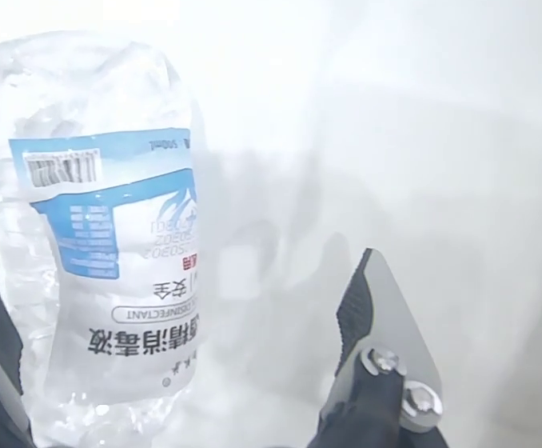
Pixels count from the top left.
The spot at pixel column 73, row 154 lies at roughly 9.8 centimetres from the camera.
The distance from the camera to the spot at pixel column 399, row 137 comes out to 17.7 centimetres.
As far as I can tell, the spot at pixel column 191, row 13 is 15.5 centimetres from the camera.
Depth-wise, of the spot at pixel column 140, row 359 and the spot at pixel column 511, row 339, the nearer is the spot at pixel column 140, row 359.
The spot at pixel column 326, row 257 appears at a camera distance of 18.0 centimetres.
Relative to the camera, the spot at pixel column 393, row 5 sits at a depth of 16.8 centimetres.
